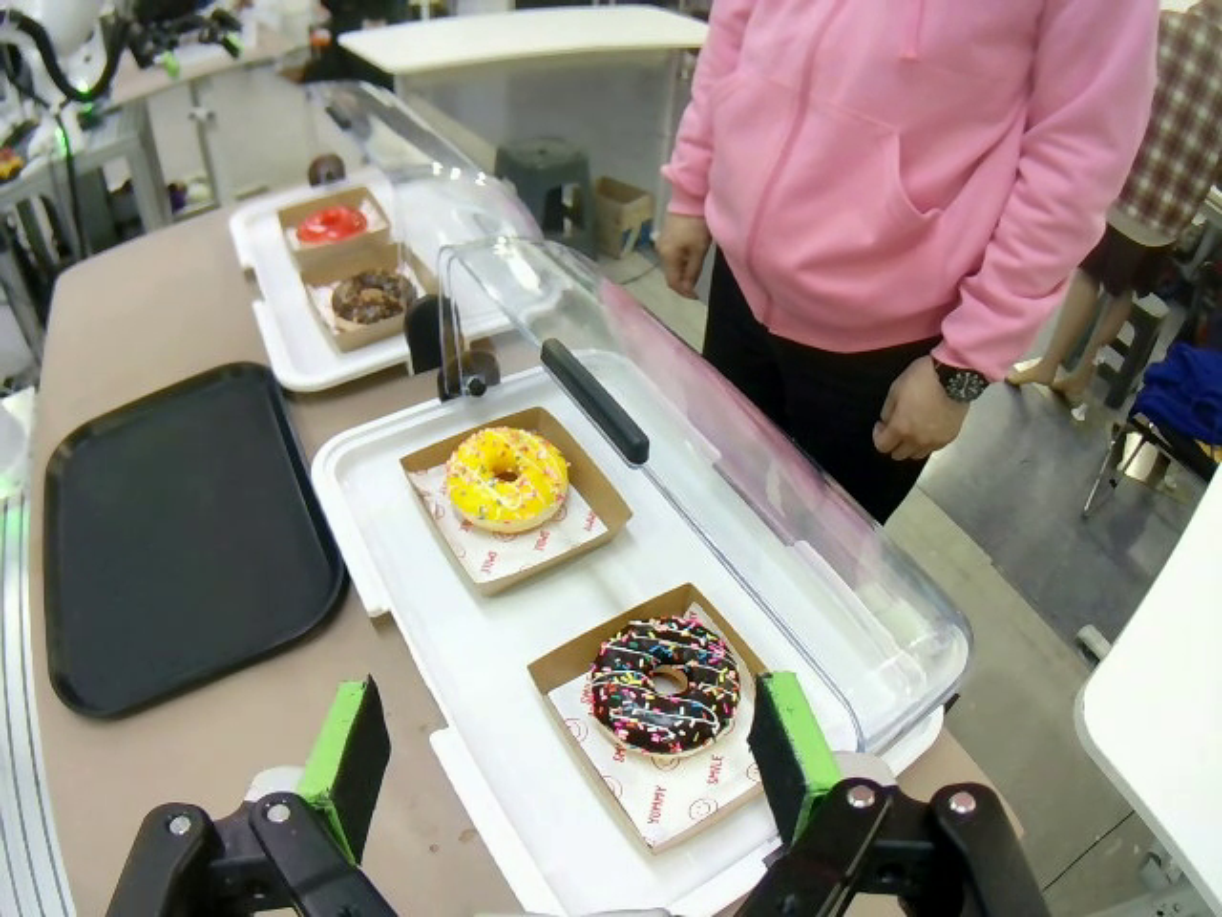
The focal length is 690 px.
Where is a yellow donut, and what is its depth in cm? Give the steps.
Pixel: (506, 476)
Edges: (447, 480), (568, 480)
Size in the image = 568 − 447 = 121 px
Real size ≈ 9.2 cm
Distance from the camera = focal length × real size / size in the image = 690 × 9.2 / 121 = 52.5 cm
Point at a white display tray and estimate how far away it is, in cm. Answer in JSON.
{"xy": [562, 849], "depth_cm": 36.3}
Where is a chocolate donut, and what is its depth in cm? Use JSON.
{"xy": [371, 297], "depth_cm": 69.0}
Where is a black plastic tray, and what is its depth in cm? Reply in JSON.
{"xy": [193, 562], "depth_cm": 48.2}
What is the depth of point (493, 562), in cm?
49.8
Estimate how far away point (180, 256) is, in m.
0.811
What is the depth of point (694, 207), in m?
0.805
